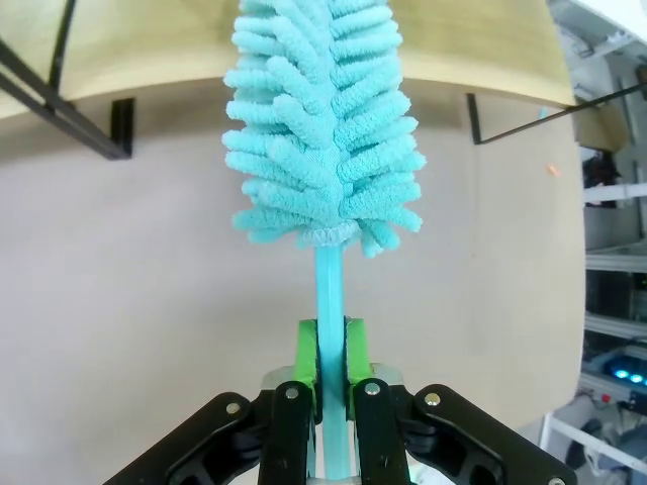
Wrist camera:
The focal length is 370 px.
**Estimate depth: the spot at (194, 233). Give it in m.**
0.347

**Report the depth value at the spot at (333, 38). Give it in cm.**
11.5

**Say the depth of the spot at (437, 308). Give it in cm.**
40.7

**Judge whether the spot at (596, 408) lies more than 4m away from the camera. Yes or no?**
no

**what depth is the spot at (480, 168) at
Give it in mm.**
416

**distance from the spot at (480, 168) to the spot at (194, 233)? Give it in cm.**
33.7

